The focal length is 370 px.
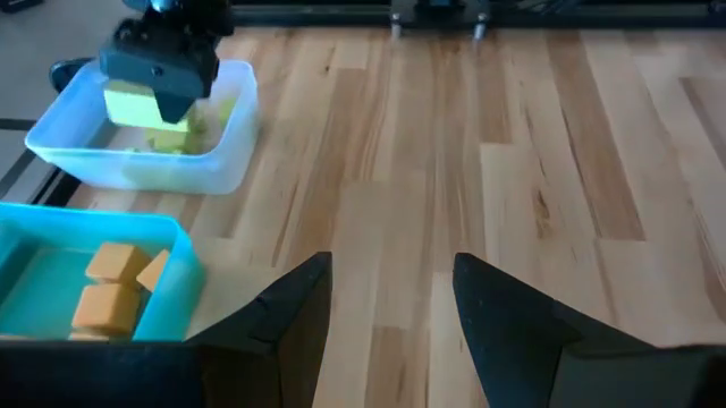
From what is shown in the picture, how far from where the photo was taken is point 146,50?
26.2 centimetres

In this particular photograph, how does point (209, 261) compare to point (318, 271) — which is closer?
point (318, 271)

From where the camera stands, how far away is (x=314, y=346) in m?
0.082

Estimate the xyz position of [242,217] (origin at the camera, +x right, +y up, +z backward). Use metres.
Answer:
(-0.116, -0.009, -0.346)

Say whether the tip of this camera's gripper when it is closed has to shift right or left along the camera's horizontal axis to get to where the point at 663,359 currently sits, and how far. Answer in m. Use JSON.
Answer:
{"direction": "right", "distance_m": 0.025}

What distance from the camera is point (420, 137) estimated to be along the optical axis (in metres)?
0.386

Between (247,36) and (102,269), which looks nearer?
(102,269)

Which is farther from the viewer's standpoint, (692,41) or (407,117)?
(692,41)

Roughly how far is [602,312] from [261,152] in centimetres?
34.1

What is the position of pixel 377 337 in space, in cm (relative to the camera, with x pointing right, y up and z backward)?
(0.9, -9.8, -27.8)

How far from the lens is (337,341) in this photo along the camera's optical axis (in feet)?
0.912

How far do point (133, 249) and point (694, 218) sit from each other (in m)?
0.474

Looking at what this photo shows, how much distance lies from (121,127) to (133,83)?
18.1cm

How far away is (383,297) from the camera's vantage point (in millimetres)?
294

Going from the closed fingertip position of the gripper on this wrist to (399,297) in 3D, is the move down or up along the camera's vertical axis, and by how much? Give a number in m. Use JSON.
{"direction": "down", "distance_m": 0.053}

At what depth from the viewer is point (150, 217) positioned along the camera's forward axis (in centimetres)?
27.1

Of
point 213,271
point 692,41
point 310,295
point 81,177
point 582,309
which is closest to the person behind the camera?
point 310,295

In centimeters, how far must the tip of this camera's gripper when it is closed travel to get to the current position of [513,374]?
4.3

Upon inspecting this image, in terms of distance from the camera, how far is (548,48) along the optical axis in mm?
453

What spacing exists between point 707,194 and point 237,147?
0.426 m

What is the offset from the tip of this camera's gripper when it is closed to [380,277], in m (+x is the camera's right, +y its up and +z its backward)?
(0.002, -0.039, -0.195)

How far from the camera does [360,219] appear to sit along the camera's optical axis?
33.6cm

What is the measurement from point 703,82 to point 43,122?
2.227 ft

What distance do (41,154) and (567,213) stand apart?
1.558 ft

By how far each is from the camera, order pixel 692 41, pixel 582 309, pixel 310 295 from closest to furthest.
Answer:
1. pixel 310 295
2. pixel 582 309
3. pixel 692 41

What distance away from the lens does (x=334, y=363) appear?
0.270m

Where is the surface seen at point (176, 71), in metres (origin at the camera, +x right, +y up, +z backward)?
(-0.139, 0.099, -0.267)
